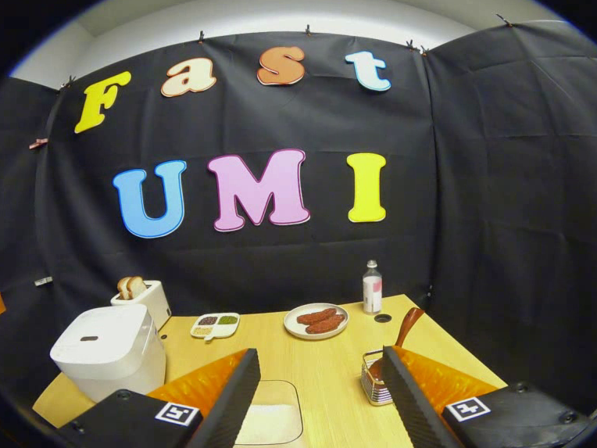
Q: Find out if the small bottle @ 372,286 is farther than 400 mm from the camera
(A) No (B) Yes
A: B
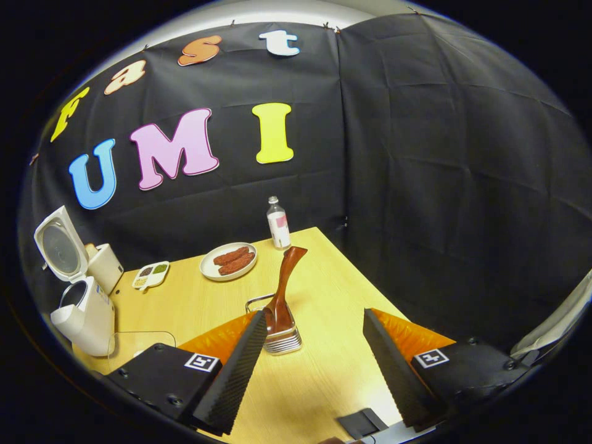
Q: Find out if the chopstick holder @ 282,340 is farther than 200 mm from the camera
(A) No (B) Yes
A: B
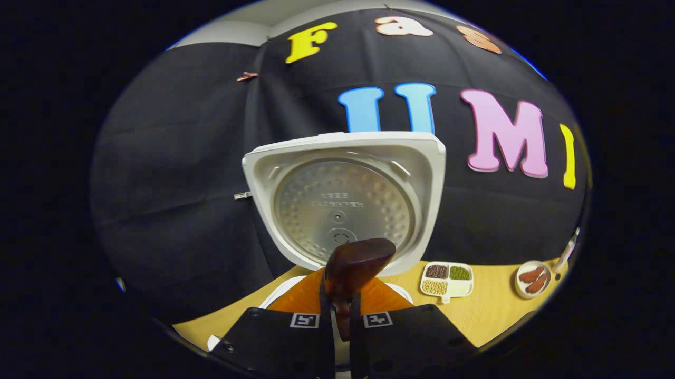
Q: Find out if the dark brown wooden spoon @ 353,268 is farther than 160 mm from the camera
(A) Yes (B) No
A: B
